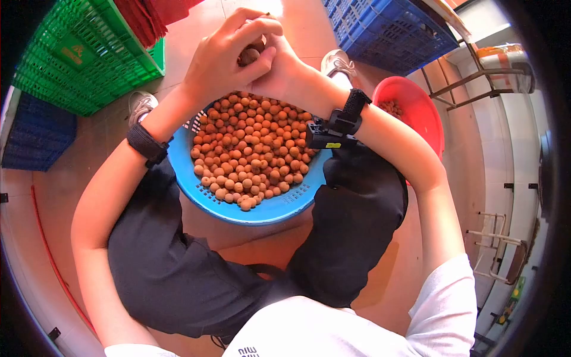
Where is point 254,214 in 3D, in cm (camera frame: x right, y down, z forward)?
(-3.9, 7.6, 36.9)

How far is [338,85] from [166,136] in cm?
40.9

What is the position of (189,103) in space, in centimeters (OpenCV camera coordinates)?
(-9.3, -8.1, 17.5)

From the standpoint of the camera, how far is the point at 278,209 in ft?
1.236

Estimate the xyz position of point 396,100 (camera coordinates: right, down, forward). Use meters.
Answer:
(0.457, -0.283, 0.524)

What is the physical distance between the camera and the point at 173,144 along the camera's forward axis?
1.117 ft

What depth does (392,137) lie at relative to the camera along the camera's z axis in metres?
0.175

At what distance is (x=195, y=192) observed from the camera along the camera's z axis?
0.347 m

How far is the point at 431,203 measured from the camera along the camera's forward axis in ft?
0.518

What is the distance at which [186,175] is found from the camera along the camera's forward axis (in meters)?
0.353

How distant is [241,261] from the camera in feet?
1.496

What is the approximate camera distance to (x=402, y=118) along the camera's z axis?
536 mm

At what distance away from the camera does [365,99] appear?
163 millimetres

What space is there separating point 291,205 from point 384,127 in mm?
251
